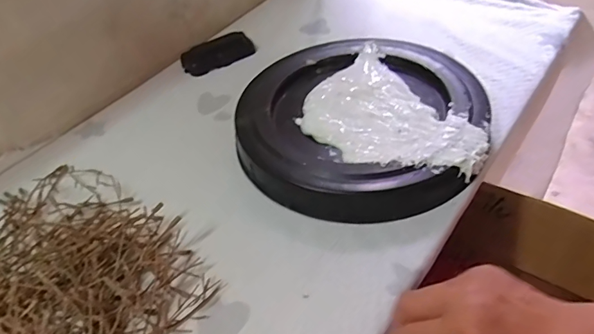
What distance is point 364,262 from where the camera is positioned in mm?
399

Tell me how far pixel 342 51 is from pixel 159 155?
0.879 feet

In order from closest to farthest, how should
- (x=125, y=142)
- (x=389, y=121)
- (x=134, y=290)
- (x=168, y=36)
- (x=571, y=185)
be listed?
(x=134, y=290) → (x=389, y=121) → (x=125, y=142) → (x=168, y=36) → (x=571, y=185)

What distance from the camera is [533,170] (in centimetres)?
91.5

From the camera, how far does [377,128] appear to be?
1.596 feet

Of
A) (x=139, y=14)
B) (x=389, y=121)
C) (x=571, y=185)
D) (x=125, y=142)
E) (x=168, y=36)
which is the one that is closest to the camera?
(x=389, y=121)

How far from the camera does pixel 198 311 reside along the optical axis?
1.254ft

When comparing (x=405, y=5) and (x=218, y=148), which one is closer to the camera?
(x=218, y=148)

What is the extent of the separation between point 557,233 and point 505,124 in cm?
19.5

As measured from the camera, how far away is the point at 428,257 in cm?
41.2

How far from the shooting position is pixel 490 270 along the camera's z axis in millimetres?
309

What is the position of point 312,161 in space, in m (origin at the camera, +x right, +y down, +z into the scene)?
(0.016, -0.005, 0.448)

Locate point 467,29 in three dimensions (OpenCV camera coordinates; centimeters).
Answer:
(24.7, -20.0, 65.3)

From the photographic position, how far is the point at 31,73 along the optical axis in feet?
1.798

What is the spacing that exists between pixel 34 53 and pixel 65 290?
1.073 feet

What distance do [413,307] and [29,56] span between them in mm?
519

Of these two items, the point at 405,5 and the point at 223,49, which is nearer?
the point at 223,49

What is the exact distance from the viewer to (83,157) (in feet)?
1.765

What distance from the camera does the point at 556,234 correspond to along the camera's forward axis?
0.594 meters

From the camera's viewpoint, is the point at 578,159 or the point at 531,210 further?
the point at 578,159

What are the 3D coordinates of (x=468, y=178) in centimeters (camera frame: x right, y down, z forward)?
(16.3, 1.1, 42.7)

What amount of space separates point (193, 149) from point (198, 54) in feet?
0.576

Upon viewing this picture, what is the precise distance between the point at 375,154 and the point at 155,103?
322mm
